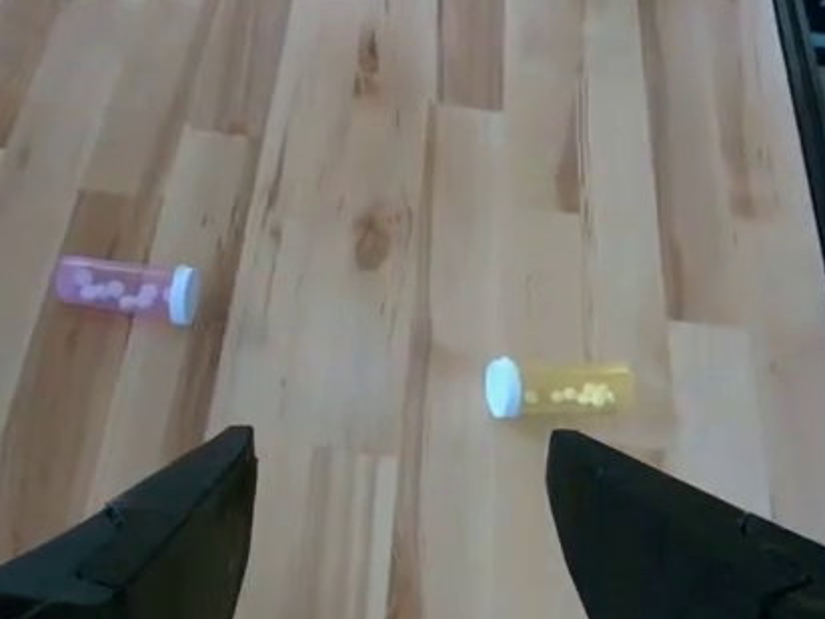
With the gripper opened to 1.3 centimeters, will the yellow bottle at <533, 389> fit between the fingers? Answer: No
